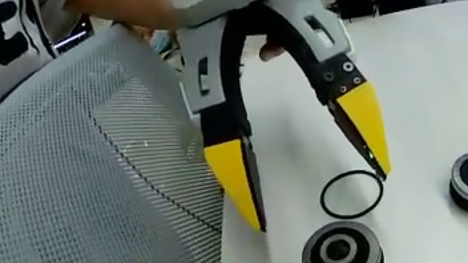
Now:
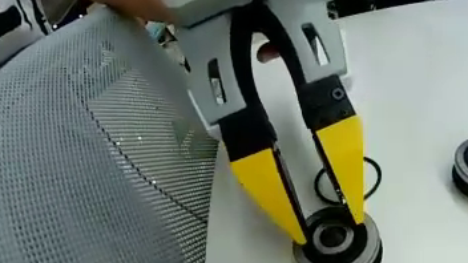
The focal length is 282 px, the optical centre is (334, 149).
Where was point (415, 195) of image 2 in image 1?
[415, 208]
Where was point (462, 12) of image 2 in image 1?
[461, 17]
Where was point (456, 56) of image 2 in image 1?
[456, 64]
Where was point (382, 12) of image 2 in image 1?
[382, 19]
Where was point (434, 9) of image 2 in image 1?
[433, 15]
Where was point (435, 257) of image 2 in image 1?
out of view
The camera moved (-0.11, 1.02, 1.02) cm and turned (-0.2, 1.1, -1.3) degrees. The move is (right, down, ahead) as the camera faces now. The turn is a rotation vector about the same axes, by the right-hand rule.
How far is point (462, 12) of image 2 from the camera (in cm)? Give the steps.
Match in image 1: (461, 17)
Lens distortion: too large to triangulate
Depth by eye ≈ 45.1 cm
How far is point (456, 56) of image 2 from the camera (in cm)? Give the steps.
Match in image 1: (456, 64)
Lens distortion: too large to triangulate
Depth by eye ≈ 29.5 cm
